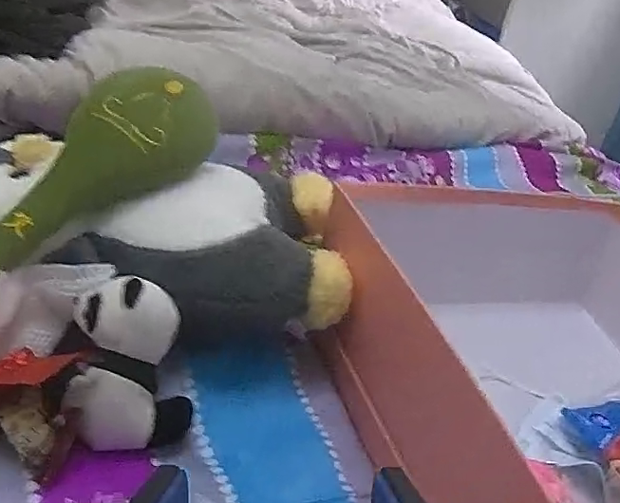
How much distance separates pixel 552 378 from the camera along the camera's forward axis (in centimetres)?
58.0

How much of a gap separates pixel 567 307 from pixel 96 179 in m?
0.47

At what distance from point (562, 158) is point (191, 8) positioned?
1.862ft

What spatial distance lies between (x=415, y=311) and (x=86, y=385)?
0.20 metres

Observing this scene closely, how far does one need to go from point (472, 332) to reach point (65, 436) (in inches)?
14.28

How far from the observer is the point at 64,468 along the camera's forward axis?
0.39m

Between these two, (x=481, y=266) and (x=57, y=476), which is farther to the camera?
(x=481, y=266)

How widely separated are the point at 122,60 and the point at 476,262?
400 mm

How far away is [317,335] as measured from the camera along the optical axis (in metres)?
0.54

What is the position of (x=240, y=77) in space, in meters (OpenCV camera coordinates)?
(-0.072, -0.186, 0.741)

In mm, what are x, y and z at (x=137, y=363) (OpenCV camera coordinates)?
(-101, 64, 405)

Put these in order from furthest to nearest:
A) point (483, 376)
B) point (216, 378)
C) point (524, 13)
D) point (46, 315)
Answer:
point (524, 13) → point (483, 376) → point (216, 378) → point (46, 315)

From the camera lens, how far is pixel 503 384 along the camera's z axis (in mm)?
558

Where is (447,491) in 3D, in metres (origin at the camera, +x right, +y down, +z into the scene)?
(0.077, 0.132, 0.374)

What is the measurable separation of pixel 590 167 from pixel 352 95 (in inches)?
16.36

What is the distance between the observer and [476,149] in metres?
0.90

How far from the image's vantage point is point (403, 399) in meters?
0.42

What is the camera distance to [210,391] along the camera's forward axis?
0.48 meters

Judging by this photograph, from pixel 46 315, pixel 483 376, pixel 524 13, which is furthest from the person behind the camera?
pixel 524 13

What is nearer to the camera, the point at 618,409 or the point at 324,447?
the point at 324,447

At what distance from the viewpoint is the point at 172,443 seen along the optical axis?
433 mm

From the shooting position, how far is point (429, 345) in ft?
1.32

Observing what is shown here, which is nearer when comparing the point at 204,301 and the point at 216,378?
the point at 204,301
